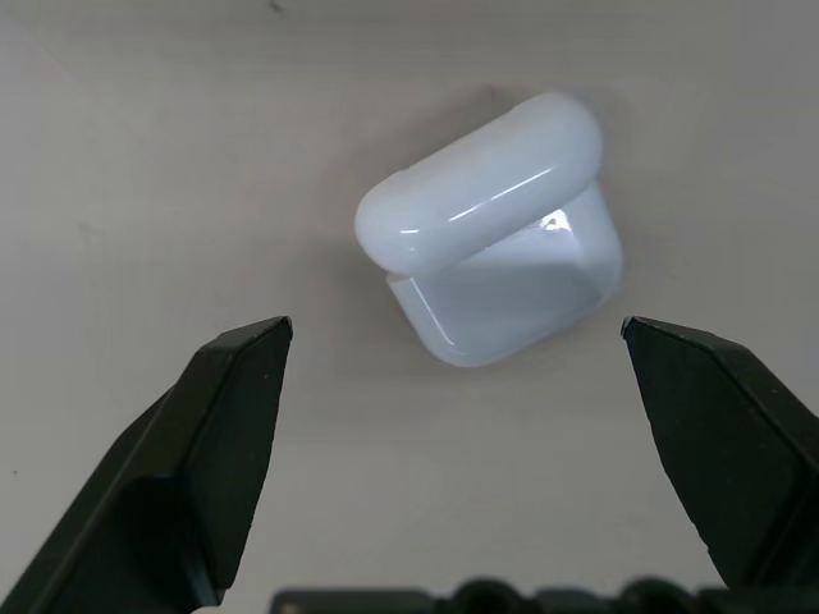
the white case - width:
1.8 in.
